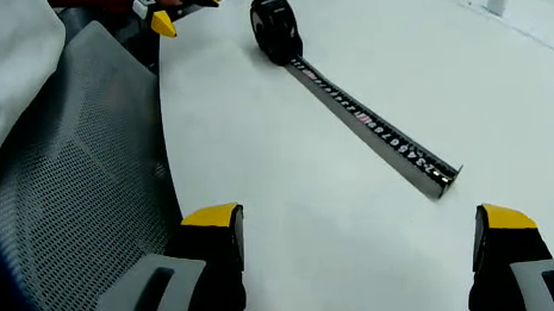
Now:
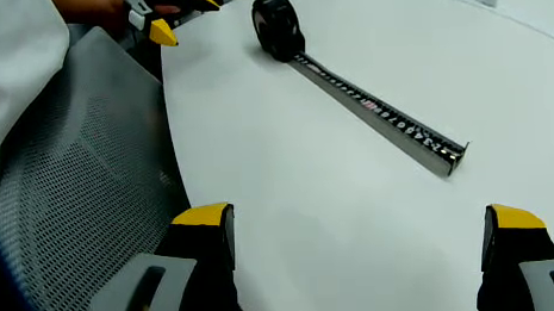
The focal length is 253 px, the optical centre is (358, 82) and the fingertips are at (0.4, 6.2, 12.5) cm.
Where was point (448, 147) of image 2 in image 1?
[441, 169]
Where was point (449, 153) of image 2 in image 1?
[441, 175]
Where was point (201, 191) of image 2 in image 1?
[191, 194]
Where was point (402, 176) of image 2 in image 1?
[391, 196]
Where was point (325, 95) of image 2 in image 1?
[319, 104]
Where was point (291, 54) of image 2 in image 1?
[287, 57]
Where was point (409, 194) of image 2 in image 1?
[397, 215]
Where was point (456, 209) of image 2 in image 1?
[445, 232]
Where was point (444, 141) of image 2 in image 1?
[438, 162]
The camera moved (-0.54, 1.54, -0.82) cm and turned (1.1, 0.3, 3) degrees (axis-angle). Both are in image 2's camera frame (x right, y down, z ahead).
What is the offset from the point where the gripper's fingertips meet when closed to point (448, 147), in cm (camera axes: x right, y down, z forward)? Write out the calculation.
Same point in image 1: (441, 169)
Lens distortion: too large to triangulate
Estimated depth ≈ 19.2 cm
Right of the camera ≈ 7.3 cm
Down from the camera ≈ 5.3 cm
Offset = (right, down, depth) - fingertips = (7.3, 5.3, 19.2) - (0.4, 6.2, 12.5) = (6.9, -0.9, 6.7) cm
Is that point where the fingertips would close? no
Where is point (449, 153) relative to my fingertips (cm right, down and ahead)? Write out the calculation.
Same point in image 1: (441, 175)
Lens distortion: too large to triangulate
Estimated depth ≈ 18.8 cm
Right of the camera ≈ 7.3 cm
Down from the camera ≈ 5.7 cm
Offset = (right, down, depth) - fingertips = (7.3, 5.7, 18.8) - (0.4, 6.2, 12.5) = (6.9, -0.5, 6.3) cm
Is that point where the fingertips would close? no
